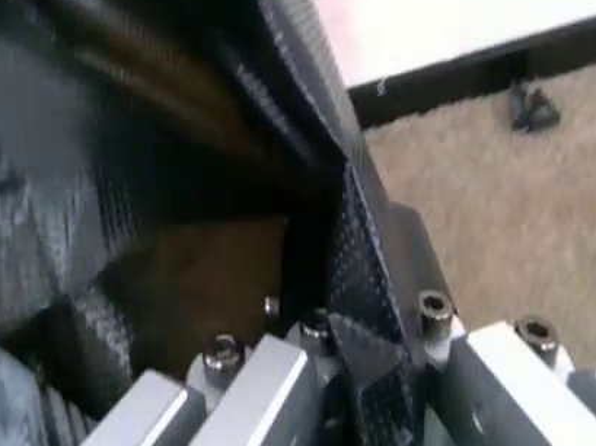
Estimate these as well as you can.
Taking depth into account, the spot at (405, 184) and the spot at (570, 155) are 168 mm apart.
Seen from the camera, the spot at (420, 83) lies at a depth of 530 mm.
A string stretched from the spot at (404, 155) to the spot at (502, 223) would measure 116 mm.
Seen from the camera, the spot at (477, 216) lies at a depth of 484 mm.
